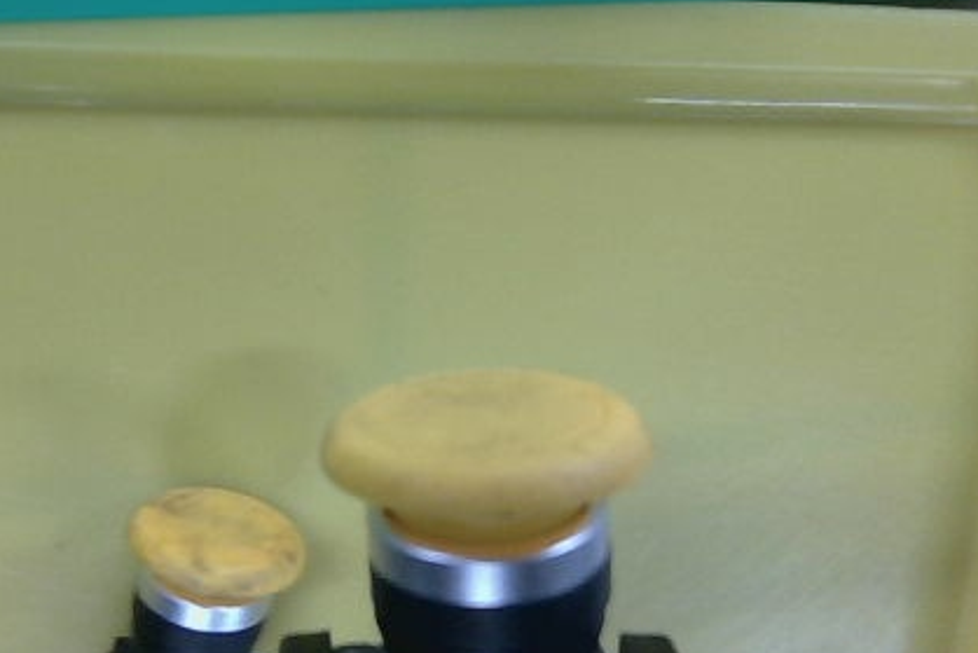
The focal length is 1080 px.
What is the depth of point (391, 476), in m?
0.14
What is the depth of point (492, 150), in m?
0.24
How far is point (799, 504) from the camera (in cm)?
28.5
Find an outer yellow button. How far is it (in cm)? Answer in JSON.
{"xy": [487, 459], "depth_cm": 13.5}
